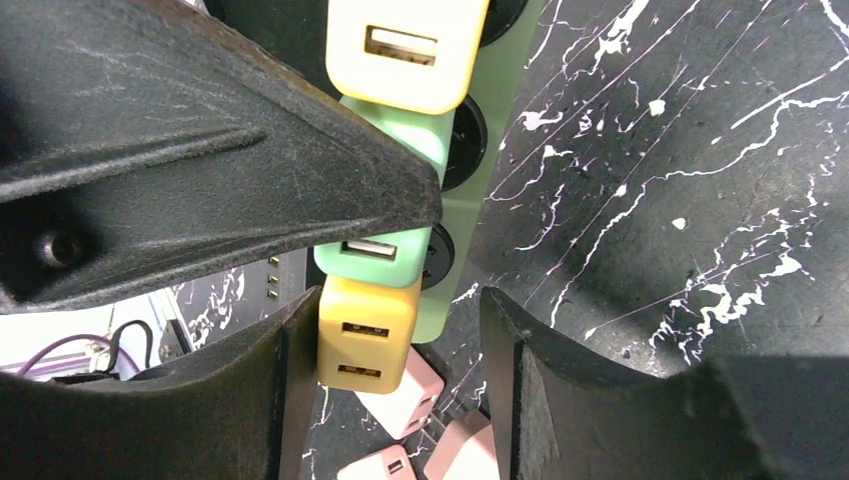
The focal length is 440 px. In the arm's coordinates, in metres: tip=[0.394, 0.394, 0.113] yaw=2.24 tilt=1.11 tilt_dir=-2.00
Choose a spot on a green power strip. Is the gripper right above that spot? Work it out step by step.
Green power strip: at (497, 75)
Going straight down, the gripper lands at: (402, 295)
Offset right in the picture ≈ 0.046 m
Offset up in the picture ≈ 0.060 m
Picture right, in the arm's axes = (cos(yaw), sin(yaw)) = (cos(2.24), sin(2.24)) = (-0.620, 0.784)
Picture up, in the arm's axes = (-sin(yaw), cos(yaw)) = (-0.784, -0.620)
Move = offset right × picture right + offset up × picture up = 0.046 × (-0.620, 0.784) + 0.060 × (-0.784, -0.620) = (-0.076, -0.001) m
New position = tip + move = (0.394, 0.394) + (-0.076, -0.001) = (0.318, 0.393) m
Length of the move = √((-0.076)² + (-0.001)²) = 0.076 m
Lined up (within 0.02 m)? 0.076 ≥ 0.02, so no
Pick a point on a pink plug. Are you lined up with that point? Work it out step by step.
Pink plug: at (398, 409)
Going straight down, the gripper lands at: (402, 295)
Offset right in the picture ≈ -0.072 m
Offset up in the picture ≈ -0.070 m
Picture right, in the arm's axes = (cos(yaw), sin(yaw)) = (cos(2.24), sin(2.24)) = (-0.620, 0.784)
Picture up, in the arm's axes = (-sin(yaw), cos(yaw)) = (-0.784, -0.620)
Move = offset right × picture right + offset up × picture up = -0.072 × (-0.620, 0.784) + (-0.070) × (-0.784, -0.620) = (0.100, -0.013) m
New position = tip + move = (0.394, 0.394) + (0.100, -0.013) = (0.494, 0.381) m
Length of the move = √(0.100² + (-0.013)²) = 0.101 m
Lined up (within 0.02 m)? 0.101 ≥ 0.02, so no
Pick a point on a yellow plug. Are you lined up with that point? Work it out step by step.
Yellow plug: at (401, 42)
Going straight down, the gripper lands at: (402, 295)
Offset right in the picture ≈ 0.055 m
Offset up in the picture ≈ 0.049 m
Picture right, in the arm's axes = (cos(yaw), sin(yaw)) = (cos(2.24), sin(2.24)) = (-0.620, 0.784)
Picture up, in the arm's axes = (-sin(yaw), cos(yaw)) = (-0.784, -0.620)
Move = offset right × picture right + offset up × picture up = 0.055 × (-0.620, 0.784) + 0.049 × (-0.784, -0.620) = (-0.073, 0.013) m
New position = tip + move = (0.394, 0.394) + (-0.073, 0.013) = (0.321, 0.407) m
Length of the move = √((-0.073)² + 0.013²) = 0.074 m
Lined up (within 0.02 m)? 0.074 ≥ 0.02, so no
